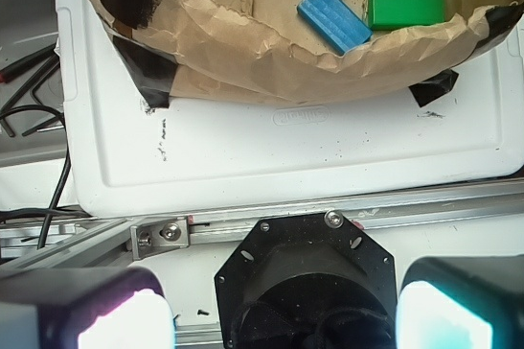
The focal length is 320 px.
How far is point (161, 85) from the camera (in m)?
0.245
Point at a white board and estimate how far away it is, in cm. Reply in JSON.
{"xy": [297, 153], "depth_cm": 29.0}
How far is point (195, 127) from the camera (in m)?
0.294
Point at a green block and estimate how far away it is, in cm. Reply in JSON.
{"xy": [406, 10], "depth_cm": 26.6}
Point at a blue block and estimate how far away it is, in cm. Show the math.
Pixel: (333, 17)
Edges: (320, 35), (348, 6)
Size in the image = sqrt((348 - 320)^2 + (35 - 6)^2) = 40 px
Real size ≈ 3.5 cm
Distance = focal length * real size / size in the image = 320 * 3.5 / 40 = 28.0 cm
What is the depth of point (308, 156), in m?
0.290
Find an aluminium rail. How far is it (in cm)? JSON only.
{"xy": [412, 205], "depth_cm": 28.1}
